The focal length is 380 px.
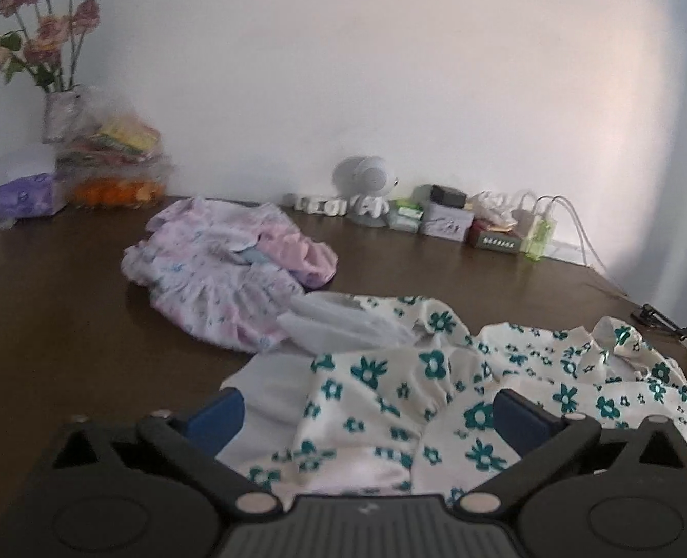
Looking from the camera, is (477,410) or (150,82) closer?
(477,410)

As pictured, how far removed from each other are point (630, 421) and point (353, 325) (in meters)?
0.298

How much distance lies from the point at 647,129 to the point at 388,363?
982 mm

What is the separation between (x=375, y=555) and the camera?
4.5cm

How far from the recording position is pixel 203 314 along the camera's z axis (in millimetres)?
337

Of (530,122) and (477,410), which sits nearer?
(477,410)

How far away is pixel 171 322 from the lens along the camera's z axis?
35.4 centimetres

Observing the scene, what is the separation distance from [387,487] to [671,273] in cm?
122.5

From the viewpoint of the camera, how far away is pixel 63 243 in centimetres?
47.8

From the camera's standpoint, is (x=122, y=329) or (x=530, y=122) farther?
(x=530, y=122)

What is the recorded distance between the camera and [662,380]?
1.158 ft

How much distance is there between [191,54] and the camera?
2.168 feet

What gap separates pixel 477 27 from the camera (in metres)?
0.640

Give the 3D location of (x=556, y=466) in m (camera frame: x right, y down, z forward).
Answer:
(0.043, 0.038, 0.062)

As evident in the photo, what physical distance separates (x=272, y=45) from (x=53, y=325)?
0.649 m

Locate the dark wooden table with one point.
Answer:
(36, 341)

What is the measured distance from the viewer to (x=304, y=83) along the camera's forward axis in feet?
2.307

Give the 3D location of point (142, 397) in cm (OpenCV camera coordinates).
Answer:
(-15.9, 9.0, 25.8)
